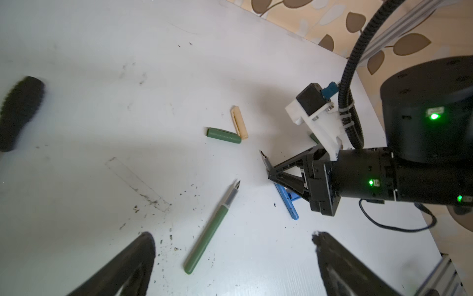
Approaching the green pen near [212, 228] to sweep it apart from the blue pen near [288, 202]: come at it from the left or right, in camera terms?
Right
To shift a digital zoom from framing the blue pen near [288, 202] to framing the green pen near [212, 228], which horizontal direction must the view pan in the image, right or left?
Left
